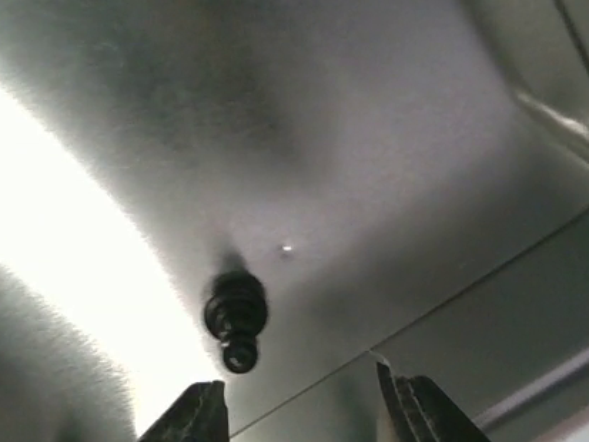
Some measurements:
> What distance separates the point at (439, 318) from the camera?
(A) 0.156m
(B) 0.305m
A
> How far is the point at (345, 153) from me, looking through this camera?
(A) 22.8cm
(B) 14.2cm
B
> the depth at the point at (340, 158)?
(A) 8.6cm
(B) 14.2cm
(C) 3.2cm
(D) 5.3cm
B
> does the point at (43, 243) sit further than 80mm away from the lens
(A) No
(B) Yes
B
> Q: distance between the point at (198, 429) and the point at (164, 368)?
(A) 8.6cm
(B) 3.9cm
A
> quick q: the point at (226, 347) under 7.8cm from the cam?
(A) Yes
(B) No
B
